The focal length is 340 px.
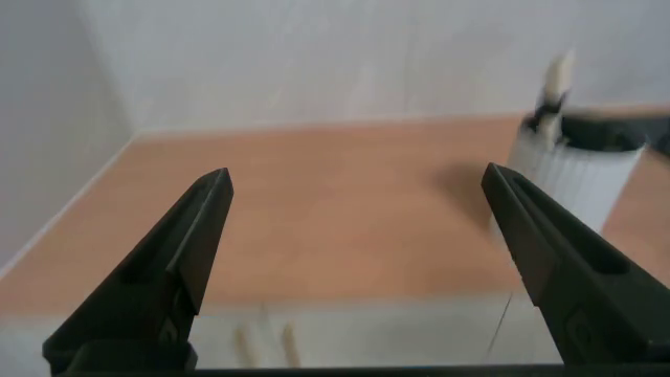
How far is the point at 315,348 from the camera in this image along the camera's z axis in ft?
2.134

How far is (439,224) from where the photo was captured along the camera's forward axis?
1.958ft

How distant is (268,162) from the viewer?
2.549 ft

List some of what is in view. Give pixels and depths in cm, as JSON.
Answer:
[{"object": "wooden counter", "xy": [314, 199], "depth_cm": 66.3}]

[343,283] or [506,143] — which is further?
[506,143]

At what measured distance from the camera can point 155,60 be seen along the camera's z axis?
35.05 inches

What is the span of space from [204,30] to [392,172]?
0.582 meters

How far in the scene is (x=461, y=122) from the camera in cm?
93.8

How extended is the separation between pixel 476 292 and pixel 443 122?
1.882 ft

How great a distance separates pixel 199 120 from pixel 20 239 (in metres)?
0.514

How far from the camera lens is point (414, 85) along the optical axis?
92.9 cm

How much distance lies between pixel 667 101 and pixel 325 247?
3.611ft

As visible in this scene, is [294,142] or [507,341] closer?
[507,341]

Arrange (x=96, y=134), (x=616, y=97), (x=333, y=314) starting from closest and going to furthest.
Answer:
(x=333, y=314) → (x=96, y=134) → (x=616, y=97)

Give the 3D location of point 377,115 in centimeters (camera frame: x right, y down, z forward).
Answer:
(12.7, -22.0, 98.8)

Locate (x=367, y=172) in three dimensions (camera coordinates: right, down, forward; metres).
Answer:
(0.074, -0.043, 0.736)

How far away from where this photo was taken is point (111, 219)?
629 mm

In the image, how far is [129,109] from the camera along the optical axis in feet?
2.930
